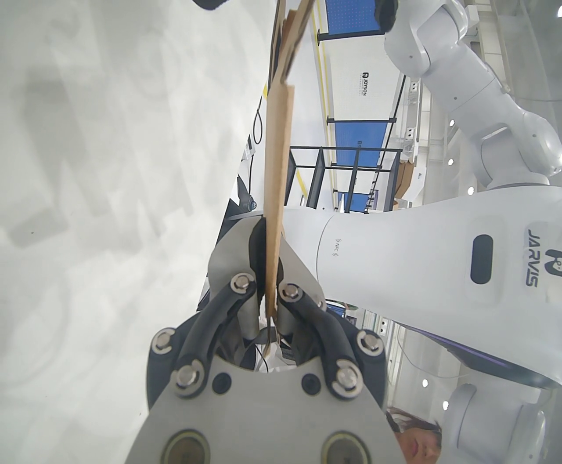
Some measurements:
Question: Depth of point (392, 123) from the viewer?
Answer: Around 3.24 m

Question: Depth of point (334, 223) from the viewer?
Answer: Around 0.47 m

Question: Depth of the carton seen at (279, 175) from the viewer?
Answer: Around 0.07 m

